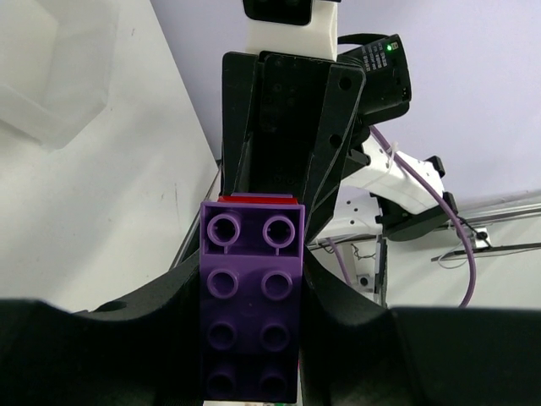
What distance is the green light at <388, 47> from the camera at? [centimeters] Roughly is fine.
Around 26 cm.
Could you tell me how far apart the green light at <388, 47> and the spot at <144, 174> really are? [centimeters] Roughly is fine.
Around 40 cm.
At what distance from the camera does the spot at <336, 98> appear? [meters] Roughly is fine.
Around 0.19 m.
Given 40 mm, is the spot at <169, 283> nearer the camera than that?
No.
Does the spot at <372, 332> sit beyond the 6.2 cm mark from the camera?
No.
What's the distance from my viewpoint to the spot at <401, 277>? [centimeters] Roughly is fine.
Around 113 cm.
